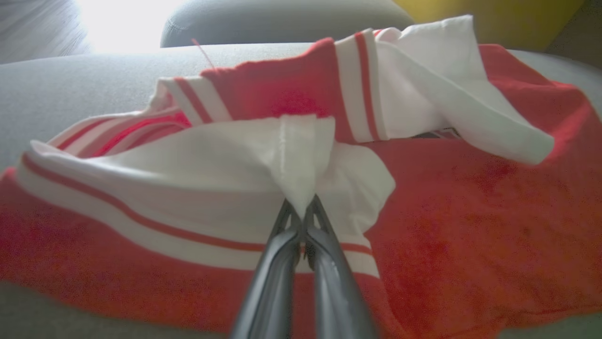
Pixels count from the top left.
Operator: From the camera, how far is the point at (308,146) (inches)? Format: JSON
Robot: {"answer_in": 4.0}
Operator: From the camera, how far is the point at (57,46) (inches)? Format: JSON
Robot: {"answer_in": 39.1}
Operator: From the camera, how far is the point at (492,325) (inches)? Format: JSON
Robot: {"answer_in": 3.8}
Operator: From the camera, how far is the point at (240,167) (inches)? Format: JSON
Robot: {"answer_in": 4.2}
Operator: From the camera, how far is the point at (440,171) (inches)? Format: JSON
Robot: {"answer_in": 5.5}
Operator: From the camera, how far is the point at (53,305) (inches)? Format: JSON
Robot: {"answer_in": 3.6}
